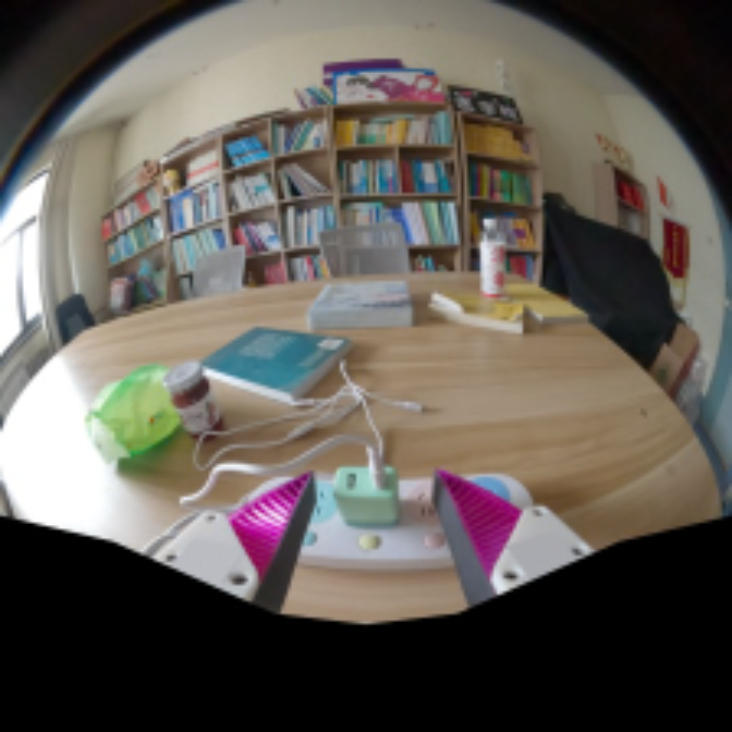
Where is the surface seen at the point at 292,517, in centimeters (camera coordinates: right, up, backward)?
(-3.2, -6.5, -10.7)

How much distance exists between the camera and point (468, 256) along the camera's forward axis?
69.15 inches

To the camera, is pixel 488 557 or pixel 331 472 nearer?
pixel 488 557

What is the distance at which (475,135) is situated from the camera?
4.495ft

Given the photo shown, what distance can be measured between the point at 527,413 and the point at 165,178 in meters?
2.585

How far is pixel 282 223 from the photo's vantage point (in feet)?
5.636

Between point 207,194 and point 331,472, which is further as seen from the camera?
point 207,194

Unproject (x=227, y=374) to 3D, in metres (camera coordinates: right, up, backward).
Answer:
(-0.225, -0.014, -0.424)

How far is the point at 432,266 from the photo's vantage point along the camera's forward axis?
187.6 centimetres

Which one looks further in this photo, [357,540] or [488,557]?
[357,540]

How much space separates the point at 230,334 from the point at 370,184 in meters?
1.523

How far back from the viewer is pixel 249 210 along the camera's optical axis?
1662 mm

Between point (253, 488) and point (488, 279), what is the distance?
0.635 m

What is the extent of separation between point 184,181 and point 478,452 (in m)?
2.569

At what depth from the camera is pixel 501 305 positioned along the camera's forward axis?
23.01 inches

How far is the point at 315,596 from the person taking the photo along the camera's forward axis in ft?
0.526

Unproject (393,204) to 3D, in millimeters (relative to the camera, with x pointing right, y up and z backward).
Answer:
(180, 1066, -1673)

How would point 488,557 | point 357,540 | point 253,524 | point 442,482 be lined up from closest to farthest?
point 488,557 < point 253,524 < point 442,482 < point 357,540

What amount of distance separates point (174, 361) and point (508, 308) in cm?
74.7

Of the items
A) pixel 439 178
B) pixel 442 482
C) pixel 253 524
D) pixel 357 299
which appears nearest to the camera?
pixel 253 524

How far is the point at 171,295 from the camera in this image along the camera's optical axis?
1796mm

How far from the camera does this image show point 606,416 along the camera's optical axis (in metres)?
0.282

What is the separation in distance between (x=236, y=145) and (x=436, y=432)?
2227 mm
